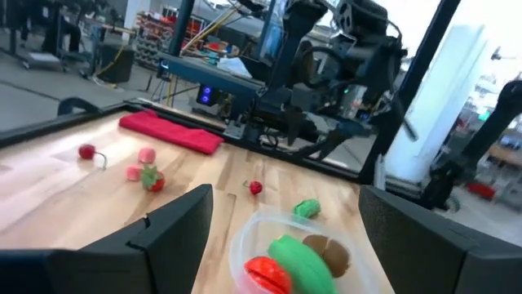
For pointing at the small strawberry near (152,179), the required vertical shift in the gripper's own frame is down.
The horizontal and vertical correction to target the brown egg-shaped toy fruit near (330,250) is 80 millimetres right and 194 millimetres down.
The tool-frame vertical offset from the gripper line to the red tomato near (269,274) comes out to 158 millimetres down.
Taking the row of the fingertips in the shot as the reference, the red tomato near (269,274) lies below it.
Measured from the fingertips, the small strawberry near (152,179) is 391 millimetres away.
